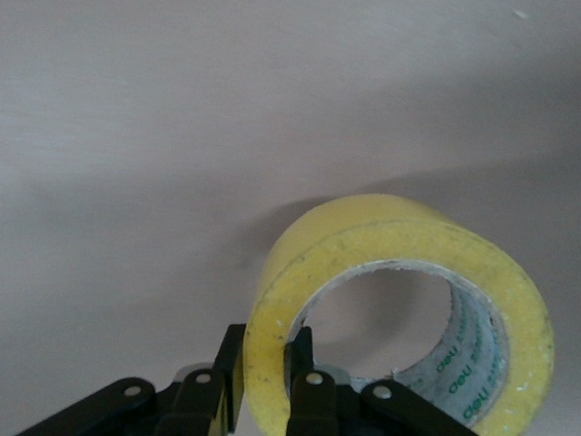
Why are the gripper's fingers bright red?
The gripper's fingers are black, not red.

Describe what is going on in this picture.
A black gripper is holding a roll of yellow tape, with one finger inside the ring and the other outside it. Behind it is a plain greyish surface with soft shadows.

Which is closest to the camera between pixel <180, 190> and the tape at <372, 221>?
the tape at <372, 221>

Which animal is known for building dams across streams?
The beaver

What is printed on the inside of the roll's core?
Repeated green lettering

